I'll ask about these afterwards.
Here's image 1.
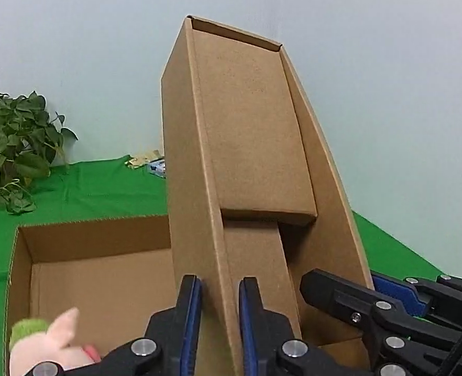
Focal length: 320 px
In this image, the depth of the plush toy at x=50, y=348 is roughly 24.0 cm.
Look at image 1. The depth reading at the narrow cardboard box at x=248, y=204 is 15.3 cm.
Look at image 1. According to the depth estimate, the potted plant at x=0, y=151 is 77.0 cm from the camera.
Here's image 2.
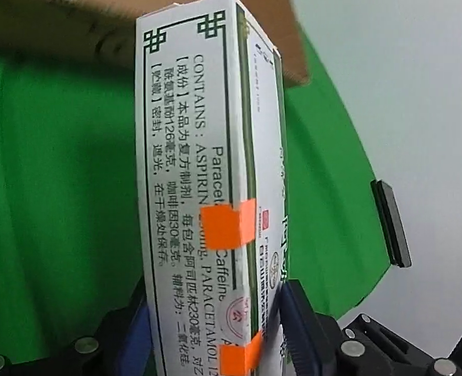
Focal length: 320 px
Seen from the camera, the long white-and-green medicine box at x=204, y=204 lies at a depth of 9.3 cm.
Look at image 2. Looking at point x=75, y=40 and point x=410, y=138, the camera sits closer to point x=75, y=40.
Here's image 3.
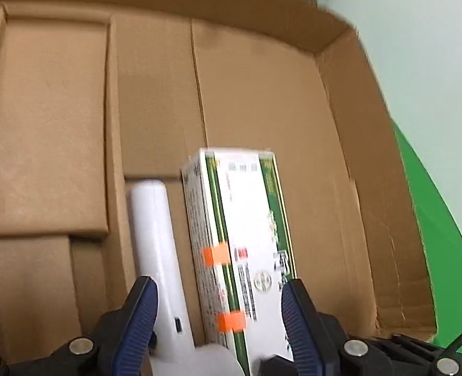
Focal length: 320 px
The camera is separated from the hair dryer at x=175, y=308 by 16.9 cm.
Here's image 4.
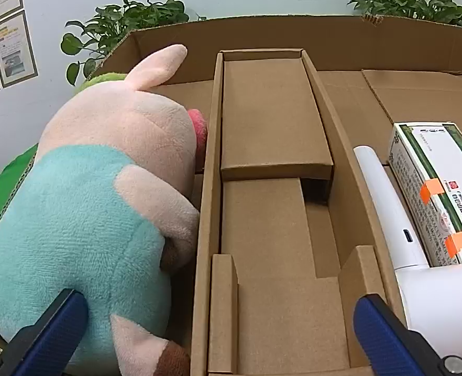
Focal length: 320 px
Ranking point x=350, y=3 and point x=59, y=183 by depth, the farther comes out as point x=350, y=3.
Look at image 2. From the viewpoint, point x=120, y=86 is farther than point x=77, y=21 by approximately 6.9 cm.
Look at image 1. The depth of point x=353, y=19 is 84.4 cm.
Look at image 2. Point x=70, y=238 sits 14.0 cm from the camera.
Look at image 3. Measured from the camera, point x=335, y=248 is 29.5 cm away.
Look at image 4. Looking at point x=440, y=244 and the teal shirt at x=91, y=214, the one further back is point x=440, y=244.
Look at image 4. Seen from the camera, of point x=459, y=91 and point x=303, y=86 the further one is point x=459, y=91.
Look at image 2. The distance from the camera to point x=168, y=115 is 9.5 cm.
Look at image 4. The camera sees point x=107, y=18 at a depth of 94.5 cm.
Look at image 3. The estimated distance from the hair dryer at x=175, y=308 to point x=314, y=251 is 15.3 cm.
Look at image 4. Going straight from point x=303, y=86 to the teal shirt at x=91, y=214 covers 17.6 cm.
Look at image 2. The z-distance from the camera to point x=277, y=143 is 12.6 cm.
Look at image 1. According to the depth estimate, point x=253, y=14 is 117.3 cm from the camera.
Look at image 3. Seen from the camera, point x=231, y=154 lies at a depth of 21.8 cm.
